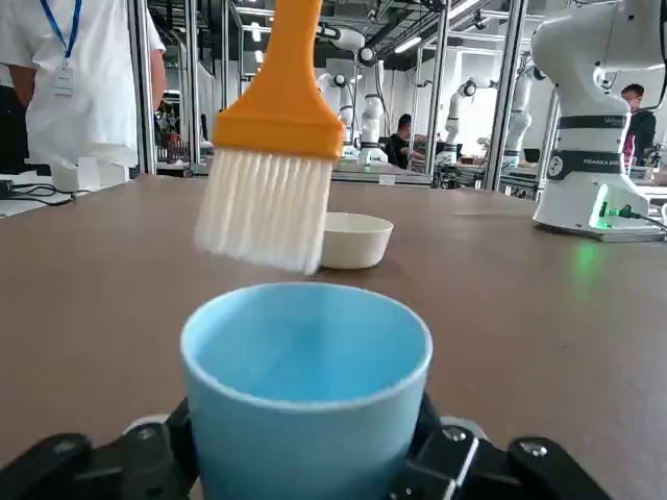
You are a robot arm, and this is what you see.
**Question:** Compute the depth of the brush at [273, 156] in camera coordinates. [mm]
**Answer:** 155

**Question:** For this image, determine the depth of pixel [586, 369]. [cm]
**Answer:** 27.3

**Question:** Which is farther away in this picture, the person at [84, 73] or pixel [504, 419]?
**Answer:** person at [84, 73]

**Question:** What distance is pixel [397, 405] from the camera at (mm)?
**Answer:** 93

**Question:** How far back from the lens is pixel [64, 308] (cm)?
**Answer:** 32.0

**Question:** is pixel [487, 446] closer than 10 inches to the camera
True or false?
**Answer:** True.

